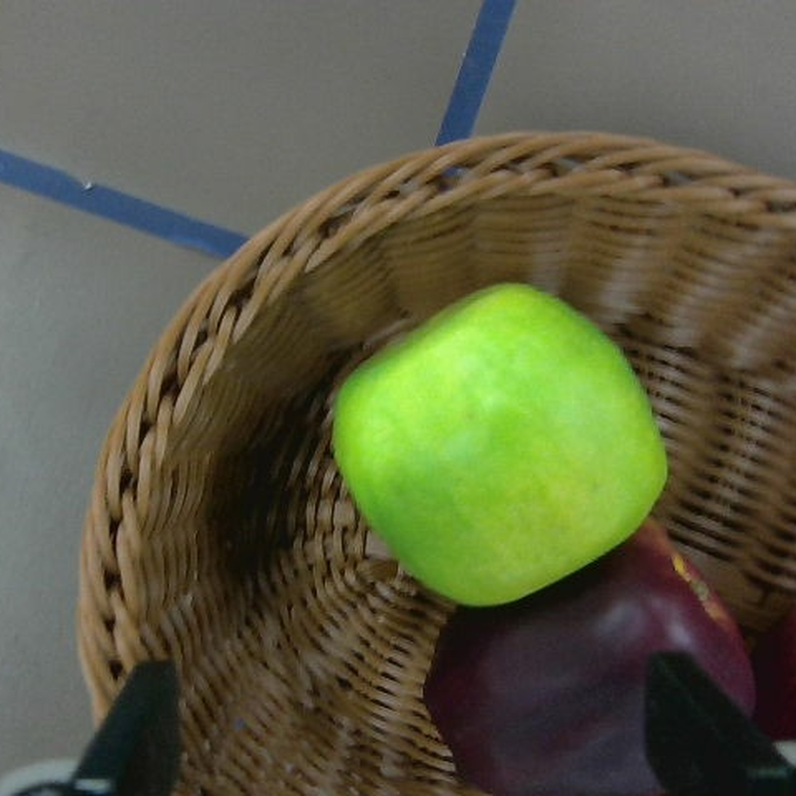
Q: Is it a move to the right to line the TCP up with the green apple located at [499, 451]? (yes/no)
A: yes
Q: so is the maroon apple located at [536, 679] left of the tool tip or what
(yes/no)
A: no
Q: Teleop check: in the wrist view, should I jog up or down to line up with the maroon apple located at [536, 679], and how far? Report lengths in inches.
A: down: 0.6 in
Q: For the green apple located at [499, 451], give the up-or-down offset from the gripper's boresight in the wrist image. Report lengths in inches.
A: up: 1.7 in
